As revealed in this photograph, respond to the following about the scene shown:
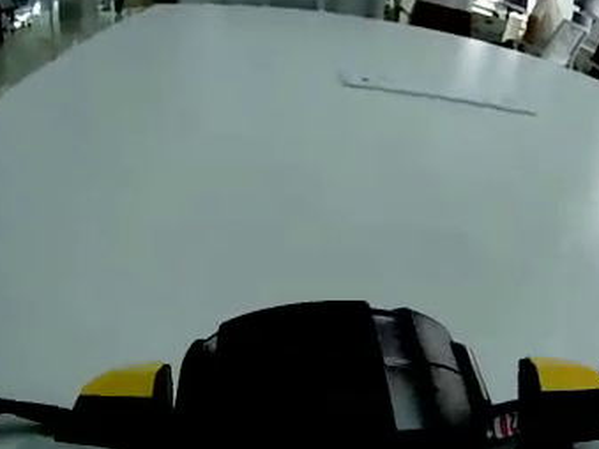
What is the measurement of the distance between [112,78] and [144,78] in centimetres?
4.1

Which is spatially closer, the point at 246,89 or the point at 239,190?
the point at 239,190

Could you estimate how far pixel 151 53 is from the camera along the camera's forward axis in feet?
1.466

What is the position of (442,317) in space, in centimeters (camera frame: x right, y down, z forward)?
(7.1, 4.9, 17.6)

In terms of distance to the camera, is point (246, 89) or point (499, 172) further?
point (246, 89)

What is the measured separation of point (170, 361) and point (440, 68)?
54.6cm

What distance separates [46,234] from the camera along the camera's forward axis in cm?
19.4

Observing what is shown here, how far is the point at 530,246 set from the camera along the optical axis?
21.8 centimetres

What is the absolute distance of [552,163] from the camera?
313 millimetres

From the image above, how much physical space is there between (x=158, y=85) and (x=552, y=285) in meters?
0.401

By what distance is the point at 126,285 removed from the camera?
0.177 metres

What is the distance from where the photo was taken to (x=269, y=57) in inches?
18.02

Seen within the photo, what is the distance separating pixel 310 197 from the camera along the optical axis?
242mm

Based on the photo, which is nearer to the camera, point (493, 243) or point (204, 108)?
point (493, 243)

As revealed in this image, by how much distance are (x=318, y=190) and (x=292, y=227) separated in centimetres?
4.2

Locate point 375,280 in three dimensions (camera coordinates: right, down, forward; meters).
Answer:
(0.039, 0.030, 0.193)

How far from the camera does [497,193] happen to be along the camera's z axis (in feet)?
0.858

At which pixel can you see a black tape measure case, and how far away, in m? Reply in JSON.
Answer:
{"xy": [324, 418], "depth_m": 0.069}
